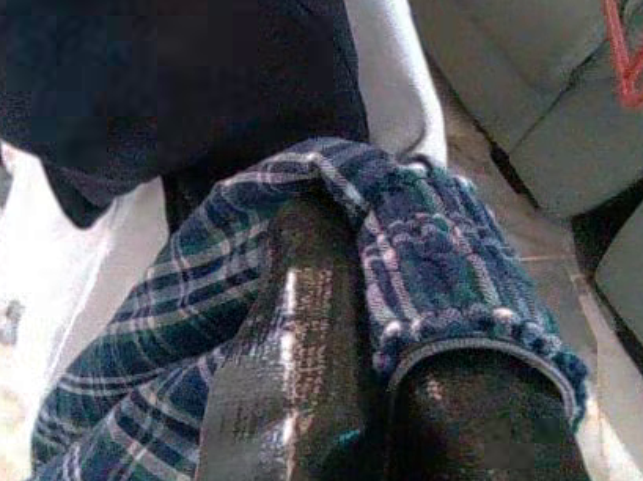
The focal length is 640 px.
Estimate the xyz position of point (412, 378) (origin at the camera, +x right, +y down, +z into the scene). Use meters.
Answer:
(0.009, 0.013, 0.062)

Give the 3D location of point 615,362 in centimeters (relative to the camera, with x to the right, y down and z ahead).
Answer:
(50.4, 20.8, 112.3)

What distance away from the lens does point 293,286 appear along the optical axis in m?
0.067

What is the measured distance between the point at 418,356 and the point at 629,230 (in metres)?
1.124

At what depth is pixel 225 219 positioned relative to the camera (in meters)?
0.108

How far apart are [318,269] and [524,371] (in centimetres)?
2.3

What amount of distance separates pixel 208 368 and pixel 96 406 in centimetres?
4.1

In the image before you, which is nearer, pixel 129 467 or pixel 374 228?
pixel 374 228

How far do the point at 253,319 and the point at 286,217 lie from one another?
0.062 feet

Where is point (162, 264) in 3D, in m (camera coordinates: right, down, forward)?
(-0.030, 0.005, 0.122)

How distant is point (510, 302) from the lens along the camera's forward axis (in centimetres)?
6.5

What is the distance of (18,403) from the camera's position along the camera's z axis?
0.798m

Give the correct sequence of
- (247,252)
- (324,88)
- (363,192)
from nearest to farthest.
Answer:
(363,192) < (247,252) < (324,88)

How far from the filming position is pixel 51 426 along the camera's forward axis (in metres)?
0.144

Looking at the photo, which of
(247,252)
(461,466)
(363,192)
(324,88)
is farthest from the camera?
(324,88)

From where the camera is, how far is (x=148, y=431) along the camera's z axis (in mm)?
106

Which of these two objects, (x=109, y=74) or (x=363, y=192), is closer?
(x=363, y=192)

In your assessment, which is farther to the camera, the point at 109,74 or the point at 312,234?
the point at 109,74

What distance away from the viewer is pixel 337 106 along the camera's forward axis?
9.84 inches

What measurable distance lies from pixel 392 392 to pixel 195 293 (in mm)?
59

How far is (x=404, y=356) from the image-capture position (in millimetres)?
63

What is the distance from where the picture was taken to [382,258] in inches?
2.78
